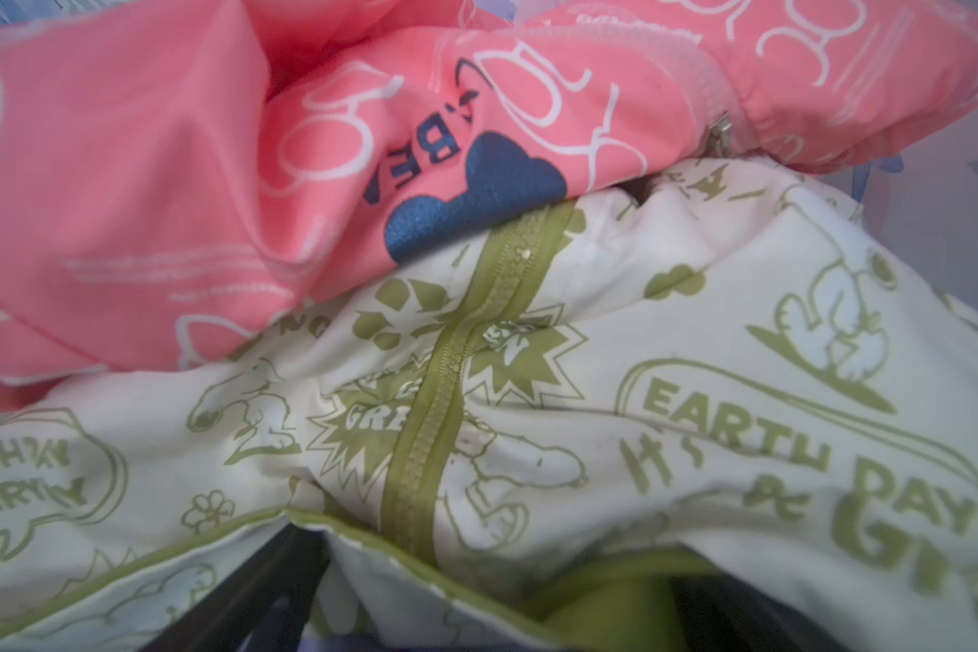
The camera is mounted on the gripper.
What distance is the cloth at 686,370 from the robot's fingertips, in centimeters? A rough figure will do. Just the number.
6
